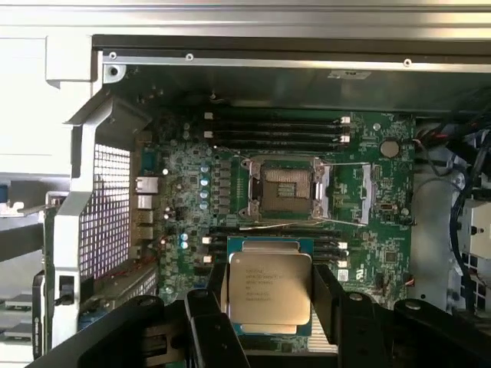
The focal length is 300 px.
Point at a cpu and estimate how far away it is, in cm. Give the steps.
Position in the image: (270, 289)
Opposite edges: (266, 333), (268, 238)
Span in the image = sqrt((268 - 266)^2 + (333 - 238)^2) = 95 px
Physical span: about 4.2 cm
Depth = focal length * physical span / span in the image = 300 * 4.2 / 95 = 13.3 cm
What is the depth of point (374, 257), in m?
0.341
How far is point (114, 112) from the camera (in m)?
0.224
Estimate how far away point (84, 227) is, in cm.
20.8
